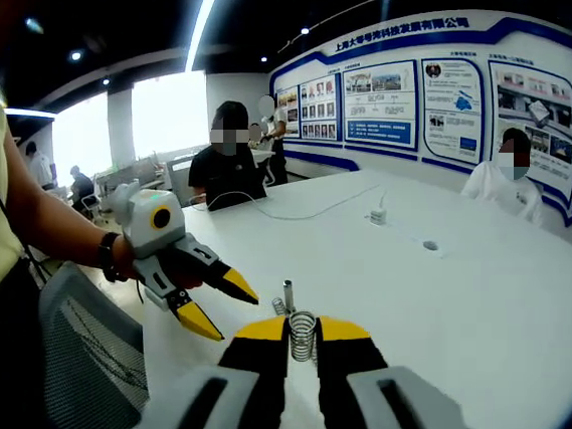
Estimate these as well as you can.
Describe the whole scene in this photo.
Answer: A gripper with yellow-tipped fingers holds a metal spring over a large white table, while a person on the left holds a second gripper with yellow tips. Other people with pixelated faces sit around the table. Behind them are blue and white wall panels with photos and Chinese text, and bright windows on the left.
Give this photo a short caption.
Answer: Yellow-tipped grippers at a white table
camera to pixel (321,144) distance pls
(Unit: m) Tell me briefly.
Answer: Roughly 3.42 m.
is pixel (347,53) further away than 1.4 m from cam
Answer: yes
pixel (339,135) or pixel (441,359) nearer to camera
Tell me briefly.
Answer: Pixel (441,359) is nearer.
Out of the spring @ (300,337) and pixel (397,140), which one is the farther away? Tell me briefly.
Answer: Pixel (397,140), it's more distant.
